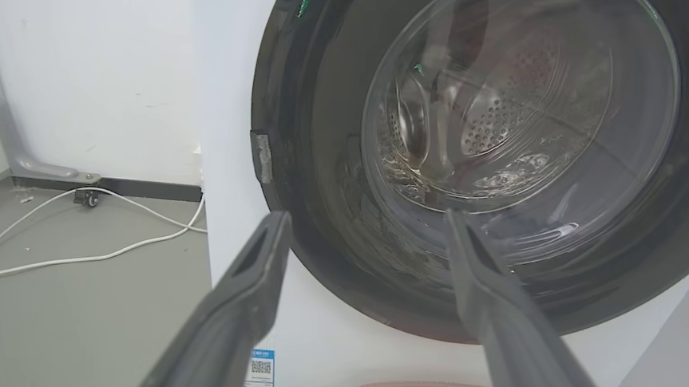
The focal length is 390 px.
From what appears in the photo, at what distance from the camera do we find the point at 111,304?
81.4 cm

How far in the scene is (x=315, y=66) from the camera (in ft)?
1.109

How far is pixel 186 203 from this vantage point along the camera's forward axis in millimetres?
1157

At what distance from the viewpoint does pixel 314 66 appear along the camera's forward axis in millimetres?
338

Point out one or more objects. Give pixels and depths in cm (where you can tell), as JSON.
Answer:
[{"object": "cable", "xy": [25, 262]}, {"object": "washer", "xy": [507, 122], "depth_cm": 42.6}]

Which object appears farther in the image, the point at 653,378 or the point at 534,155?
the point at 653,378

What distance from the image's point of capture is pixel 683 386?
0.695 m

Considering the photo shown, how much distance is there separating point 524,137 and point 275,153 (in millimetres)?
277

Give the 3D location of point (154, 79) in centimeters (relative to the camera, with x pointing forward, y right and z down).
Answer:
(100.2, -46.8, -28.2)

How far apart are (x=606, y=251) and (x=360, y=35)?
0.358 metres

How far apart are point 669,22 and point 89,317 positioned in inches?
38.69

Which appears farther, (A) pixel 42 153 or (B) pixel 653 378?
(A) pixel 42 153

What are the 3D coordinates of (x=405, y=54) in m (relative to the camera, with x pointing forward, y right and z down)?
(0.366, 0.057, -0.131)

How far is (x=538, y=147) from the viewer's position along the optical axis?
43.6 centimetres

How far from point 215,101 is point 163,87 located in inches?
29.15

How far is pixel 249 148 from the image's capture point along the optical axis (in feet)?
1.298

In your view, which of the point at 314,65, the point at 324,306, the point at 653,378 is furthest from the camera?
the point at 653,378

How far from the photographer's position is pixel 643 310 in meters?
0.499
